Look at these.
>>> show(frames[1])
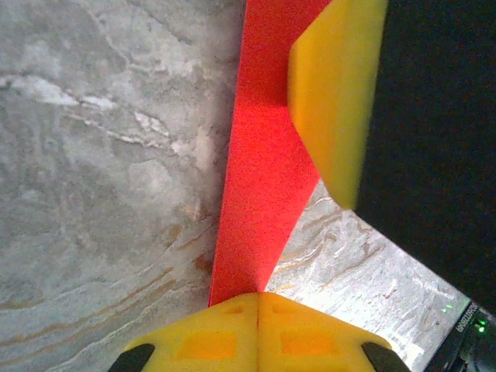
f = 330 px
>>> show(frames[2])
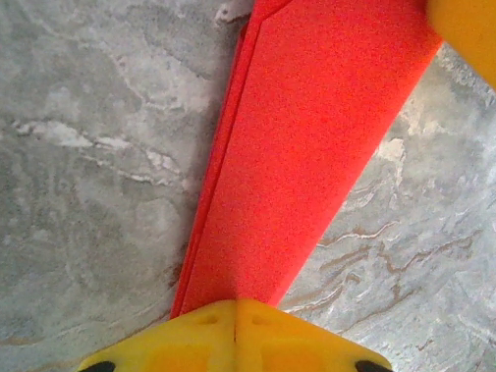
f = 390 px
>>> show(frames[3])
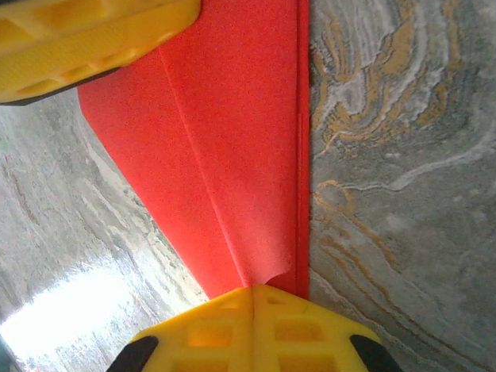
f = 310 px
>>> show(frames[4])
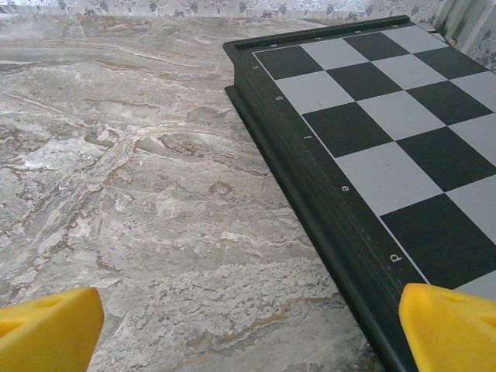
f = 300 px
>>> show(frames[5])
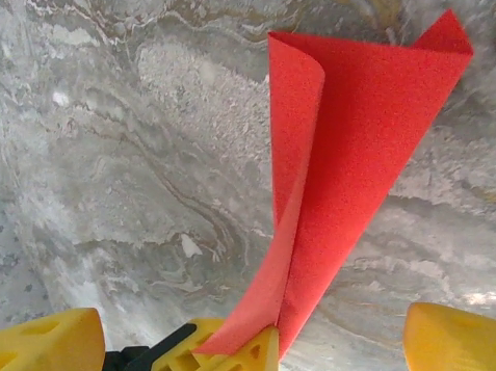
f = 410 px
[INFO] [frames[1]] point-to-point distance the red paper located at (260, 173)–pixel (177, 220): 2.2 centimeters
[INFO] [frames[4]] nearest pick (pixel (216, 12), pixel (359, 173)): Pixel (359, 173)
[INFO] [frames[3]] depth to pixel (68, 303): 17.7 centimeters
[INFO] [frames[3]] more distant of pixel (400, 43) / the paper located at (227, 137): The paper located at (227, 137)
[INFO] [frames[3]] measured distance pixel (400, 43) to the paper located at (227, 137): 4.6 centimeters
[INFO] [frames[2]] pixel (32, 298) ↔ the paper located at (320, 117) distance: 6.6 centimeters
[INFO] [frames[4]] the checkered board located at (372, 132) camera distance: 17.8 centimeters
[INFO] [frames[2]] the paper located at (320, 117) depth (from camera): 8.6 centimeters
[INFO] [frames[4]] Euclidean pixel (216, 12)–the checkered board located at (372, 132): 30.6 centimeters
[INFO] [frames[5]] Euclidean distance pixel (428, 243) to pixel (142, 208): 21.6 centimeters
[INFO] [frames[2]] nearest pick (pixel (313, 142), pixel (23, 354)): Pixel (23, 354)
